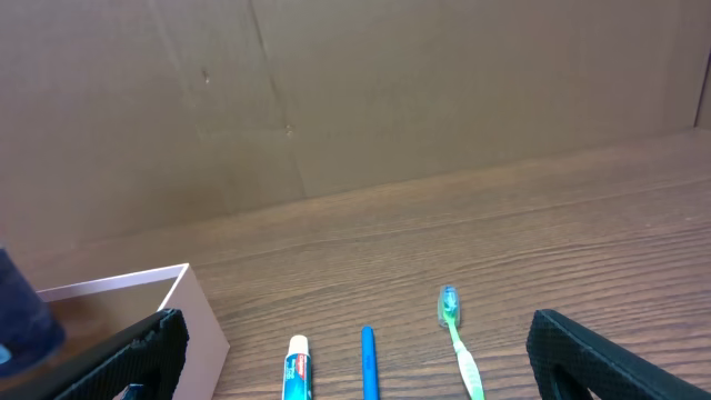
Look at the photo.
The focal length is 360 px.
Is the toothpaste tube located at the right of the gripper, in this picture?
1) Yes
2) No
2
Is the blue stick located at the right of the gripper, in this picture?
1) No
2) Yes
2
Is the green toothbrush located at the right of the gripper, in this picture?
1) Yes
2) No
1
Which vertical adjustment, up or down in the camera picture, aims the jaws straight at the blue stick?
1) up
2) down
2
